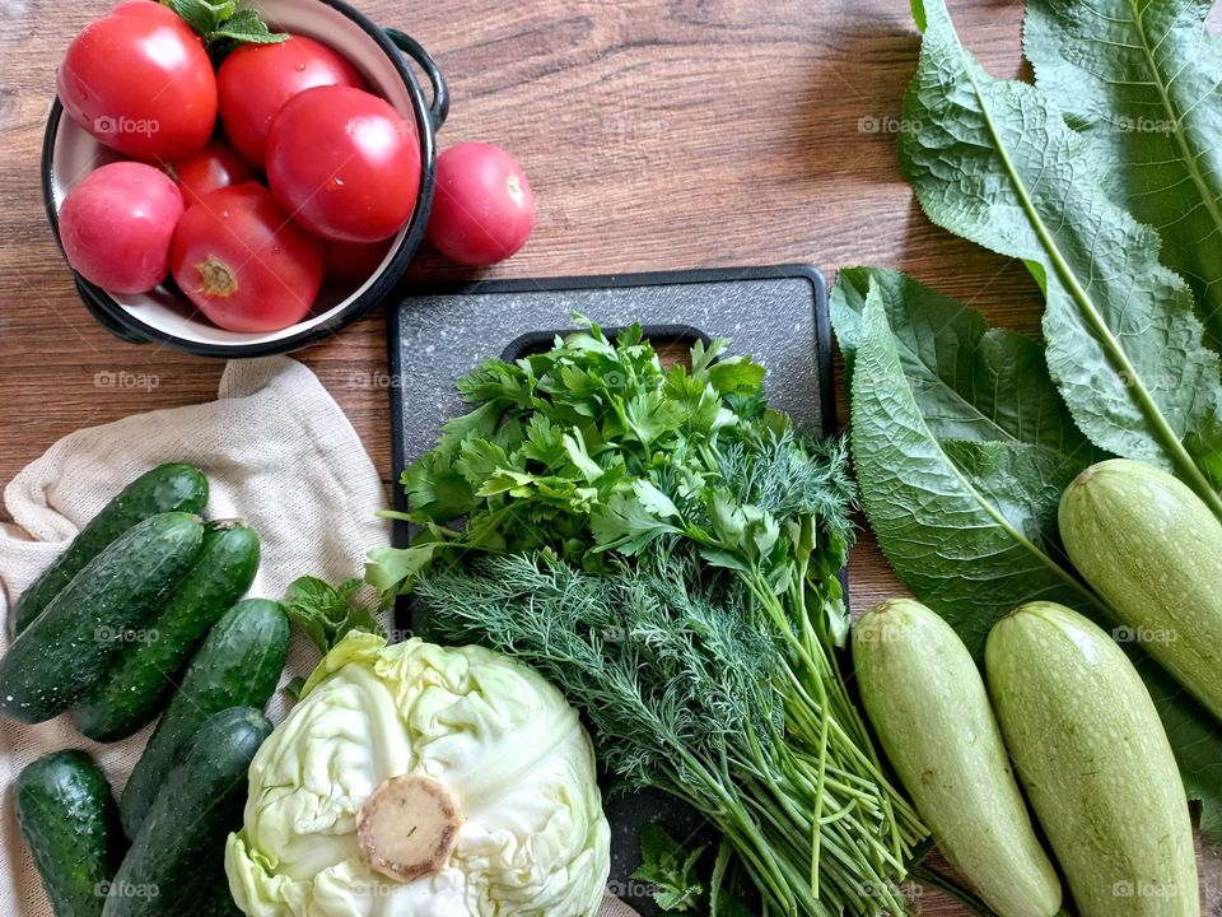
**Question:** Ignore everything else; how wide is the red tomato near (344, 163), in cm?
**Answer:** The red tomato near (344, 163): about 7.1 cm.

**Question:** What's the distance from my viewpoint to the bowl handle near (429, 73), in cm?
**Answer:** About 63.0 cm from the camera.

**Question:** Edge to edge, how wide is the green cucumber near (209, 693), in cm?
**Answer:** I'd say 3.7 cm.

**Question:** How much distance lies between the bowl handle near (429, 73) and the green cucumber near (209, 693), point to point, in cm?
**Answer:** Straight line: 29.8 cm.

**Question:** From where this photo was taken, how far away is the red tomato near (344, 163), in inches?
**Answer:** Somewhere near 22.4 in.

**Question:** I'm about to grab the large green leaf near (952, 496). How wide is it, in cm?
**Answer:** About 10.7 cm, judging by the image.

